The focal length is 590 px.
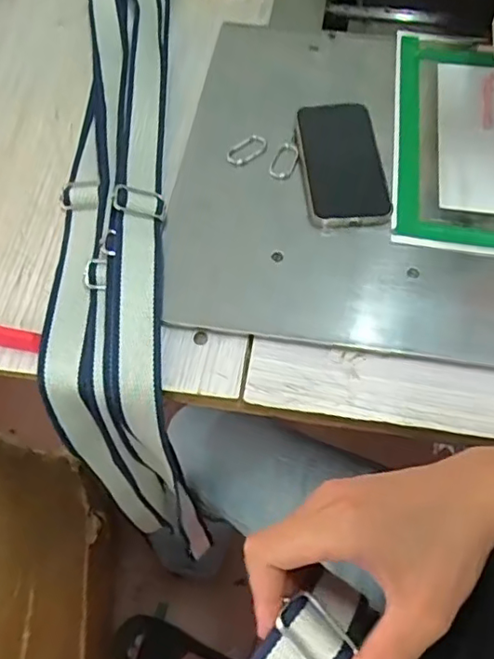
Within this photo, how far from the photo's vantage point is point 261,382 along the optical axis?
1.470ft

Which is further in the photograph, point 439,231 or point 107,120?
point 107,120

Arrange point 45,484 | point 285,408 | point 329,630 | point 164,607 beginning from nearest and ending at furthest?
point 329,630 < point 285,408 < point 45,484 < point 164,607

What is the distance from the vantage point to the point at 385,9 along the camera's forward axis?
0.67 metres

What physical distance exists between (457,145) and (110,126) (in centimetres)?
32.7

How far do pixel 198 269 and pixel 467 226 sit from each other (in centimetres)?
23.5

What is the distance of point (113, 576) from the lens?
1023 millimetres

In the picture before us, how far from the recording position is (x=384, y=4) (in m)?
0.67

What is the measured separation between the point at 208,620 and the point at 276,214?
83.4 cm

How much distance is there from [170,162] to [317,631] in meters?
0.40

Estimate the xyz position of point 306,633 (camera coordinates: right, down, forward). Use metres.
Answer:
(0.030, 0.154, 0.292)

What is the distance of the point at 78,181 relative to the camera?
0.53 m

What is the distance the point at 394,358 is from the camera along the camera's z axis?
0.46 metres

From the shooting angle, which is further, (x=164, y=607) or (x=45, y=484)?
(x=164, y=607)

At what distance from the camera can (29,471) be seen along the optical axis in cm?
77.6

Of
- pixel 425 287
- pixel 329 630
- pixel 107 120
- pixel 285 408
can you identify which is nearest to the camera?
pixel 329 630

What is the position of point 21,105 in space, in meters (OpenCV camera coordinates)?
(-0.227, -0.225, 0.604)

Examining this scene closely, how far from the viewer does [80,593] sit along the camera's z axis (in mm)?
801

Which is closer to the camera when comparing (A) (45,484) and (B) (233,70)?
(B) (233,70)

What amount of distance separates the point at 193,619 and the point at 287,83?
912 mm

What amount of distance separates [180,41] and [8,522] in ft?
1.92

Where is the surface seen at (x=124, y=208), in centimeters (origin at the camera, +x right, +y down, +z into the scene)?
(-10.2, -10.0, 49.5)

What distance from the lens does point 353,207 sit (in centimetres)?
52.0
